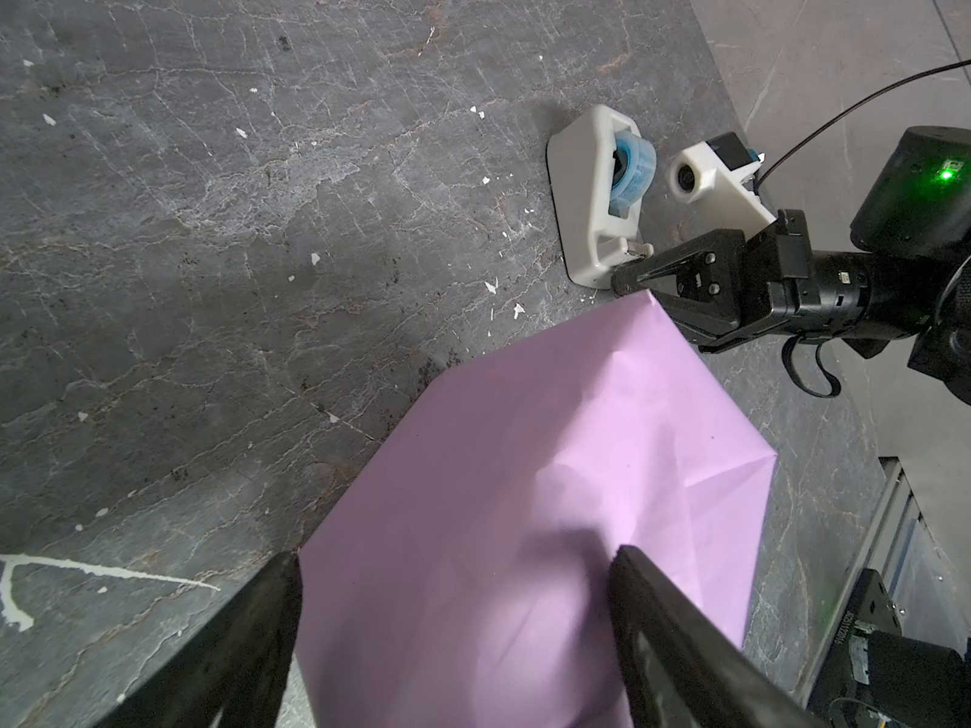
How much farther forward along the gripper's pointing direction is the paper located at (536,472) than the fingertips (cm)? Around 0.9cm forward.
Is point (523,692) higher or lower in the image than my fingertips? Point (523,692) is lower in the image.
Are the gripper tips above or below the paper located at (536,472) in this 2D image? In the 2D image, the gripper tips are below the paper located at (536,472).
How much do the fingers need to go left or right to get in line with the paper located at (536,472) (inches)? It comes to 0.8in to the right.
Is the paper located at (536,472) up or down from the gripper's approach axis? Go up.
